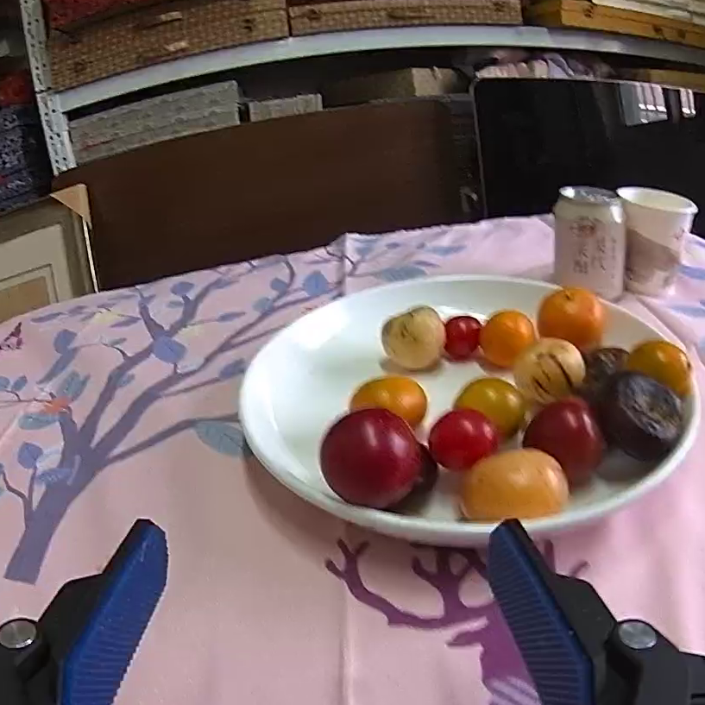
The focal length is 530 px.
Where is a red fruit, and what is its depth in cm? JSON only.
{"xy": [369, 450], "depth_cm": 19.6}
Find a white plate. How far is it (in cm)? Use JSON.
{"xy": [302, 380], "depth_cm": 32.8}
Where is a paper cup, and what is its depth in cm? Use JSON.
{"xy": [657, 216], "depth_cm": 35.6}
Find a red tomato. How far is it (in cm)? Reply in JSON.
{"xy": [461, 333], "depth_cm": 33.2}
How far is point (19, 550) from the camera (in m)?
0.25
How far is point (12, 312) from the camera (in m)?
1.06
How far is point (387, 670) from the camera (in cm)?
17.4
